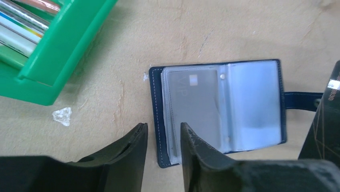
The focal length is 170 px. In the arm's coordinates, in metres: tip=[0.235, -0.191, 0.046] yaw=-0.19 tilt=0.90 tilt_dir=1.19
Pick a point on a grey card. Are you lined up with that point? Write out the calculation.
Grey card: pixel (192, 108)
Spot straight below the gripper: (158, 123)
Gap right in the picture ≈ 0.035 m
Gap up in the picture ≈ 0.015 m
Picture right, in the arm's axes = (cos(yaw), sin(yaw)) = (cos(-0.19), sin(-0.19)) = (0.982, -0.189)
Picture up, in the arm's axes = (-sin(yaw), cos(yaw)) = (0.189, 0.982)
Move = gap right * picture right + gap up * picture up = 0.035 * (0.982, -0.189) + 0.015 * (0.189, 0.982) = (0.037, 0.008) m
Target = tip + move = (0.235, -0.191) + (0.037, 0.008) = (0.272, -0.183) m
Distance to move = sqrt(0.037^2 + 0.008^2) = 0.038 m
Lined up (within 0.02 m)? 0.038 >= 0.02, so no
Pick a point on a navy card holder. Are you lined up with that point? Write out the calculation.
Navy card holder: pixel (276, 100)
Spot straight below the gripper: (158, 123)
Gap right in the picture ≈ 0.135 m
Gap up in the picture ≈ 0.024 m
Picture right, in the arm's axes = (cos(yaw), sin(yaw)) = (cos(-0.19), sin(-0.19)) = (0.982, -0.189)
Picture up, in the arm's axes = (-sin(yaw), cos(yaw)) = (0.189, 0.982)
Move = gap right * picture right + gap up * picture up = 0.135 * (0.982, -0.189) + 0.024 * (0.189, 0.982) = (0.137, -0.002) m
Target = tip + move = (0.235, -0.191) + (0.137, -0.002) = (0.372, -0.193) m
Distance to move = sqrt(0.137^2 + (-0.002)^2) = 0.137 m
Lined up (within 0.02 m)? 0.137 >= 0.02, so no
